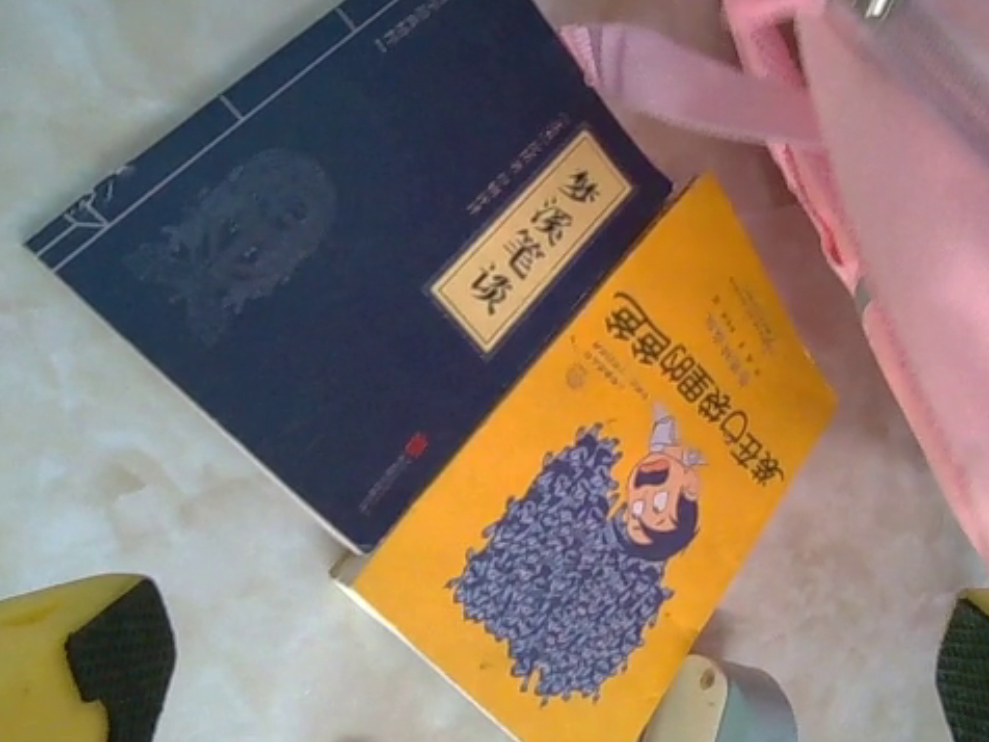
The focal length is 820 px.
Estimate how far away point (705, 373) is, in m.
0.34
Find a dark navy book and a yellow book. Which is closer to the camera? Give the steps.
Dark navy book: pixel (314, 298), depth ≈ 25.1 cm
Yellow book: pixel (624, 508), depth ≈ 31.5 cm
Compare the depths: 25.1 < 31.5
Answer: dark navy book
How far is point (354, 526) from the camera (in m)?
0.25
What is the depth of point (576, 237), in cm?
30.6
